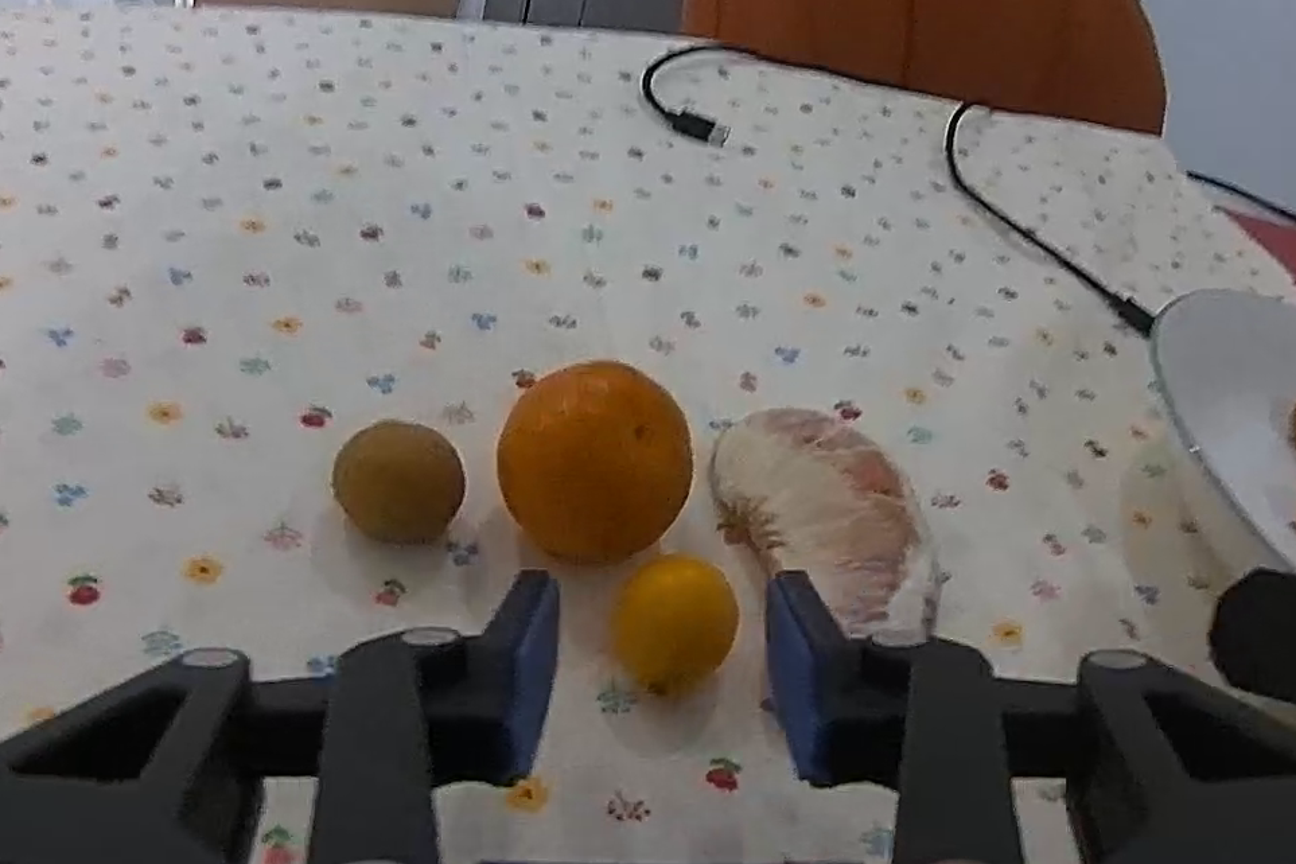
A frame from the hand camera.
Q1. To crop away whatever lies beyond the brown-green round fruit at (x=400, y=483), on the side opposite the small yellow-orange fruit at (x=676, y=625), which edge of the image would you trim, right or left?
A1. Left.

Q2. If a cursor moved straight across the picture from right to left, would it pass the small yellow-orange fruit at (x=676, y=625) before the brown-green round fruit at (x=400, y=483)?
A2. Yes.

